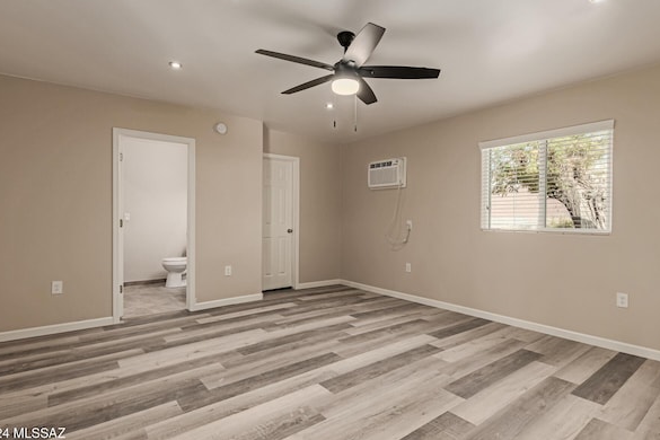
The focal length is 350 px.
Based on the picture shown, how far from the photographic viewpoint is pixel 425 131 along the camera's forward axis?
479 cm

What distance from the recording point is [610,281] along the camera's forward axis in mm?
3175

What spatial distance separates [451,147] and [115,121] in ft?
13.1

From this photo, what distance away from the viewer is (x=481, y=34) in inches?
97.6

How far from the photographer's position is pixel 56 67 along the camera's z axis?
306cm

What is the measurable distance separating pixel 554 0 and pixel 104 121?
414 cm

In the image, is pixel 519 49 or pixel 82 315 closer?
pixel 519 49

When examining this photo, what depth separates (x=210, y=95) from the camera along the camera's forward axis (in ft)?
12.5

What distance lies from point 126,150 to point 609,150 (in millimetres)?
6575

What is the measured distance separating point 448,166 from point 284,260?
293 cm

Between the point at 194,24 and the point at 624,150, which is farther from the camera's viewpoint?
the point at 624,150

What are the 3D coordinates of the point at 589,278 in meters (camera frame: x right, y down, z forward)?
(2.46, 0.55, 3.30)

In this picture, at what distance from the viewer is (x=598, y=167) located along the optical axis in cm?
326

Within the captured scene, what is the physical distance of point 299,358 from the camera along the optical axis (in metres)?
2.91

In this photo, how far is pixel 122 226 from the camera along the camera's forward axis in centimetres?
387

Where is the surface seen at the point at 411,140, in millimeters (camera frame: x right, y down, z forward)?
(1176, -1154, 4997)

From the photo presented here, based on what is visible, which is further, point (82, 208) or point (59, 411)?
point (82, 208)

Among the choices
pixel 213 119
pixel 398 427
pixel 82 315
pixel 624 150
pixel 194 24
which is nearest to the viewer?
pixel 398 427

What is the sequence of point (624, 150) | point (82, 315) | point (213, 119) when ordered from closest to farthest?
point (624, 150) < point (82, 315) < point (213, 119)

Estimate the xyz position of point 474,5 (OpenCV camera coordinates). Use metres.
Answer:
(0.90, -1.34, 2.14)

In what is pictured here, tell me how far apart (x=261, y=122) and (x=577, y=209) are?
392 cm

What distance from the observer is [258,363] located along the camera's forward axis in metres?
2.80

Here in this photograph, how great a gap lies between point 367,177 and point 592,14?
3730 mm
